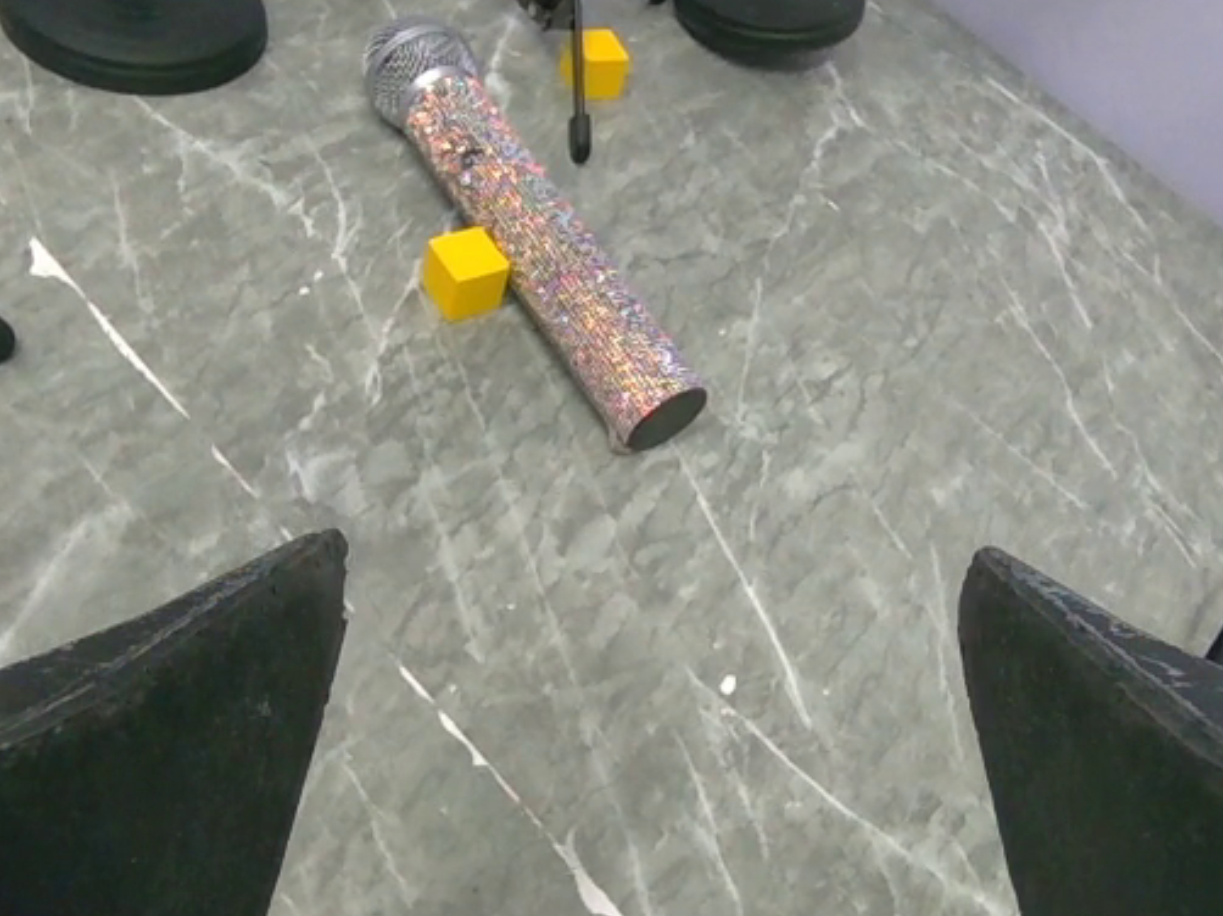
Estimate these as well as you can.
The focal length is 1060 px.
Q1. Distance of the glittery copper microphone at (427, 91) from the lens (millimetres)? Digits only.
A1. 455

Q2. For a two-finger grasp, how wide is the yellow cube at (464, 259) (millimetres)? Digits only.
A2. 35

Q3. Tell me how far into the scene the black stand at (125, 6) sits, measured from the camera. I need it in millimetres. Digits only.
A3. 458

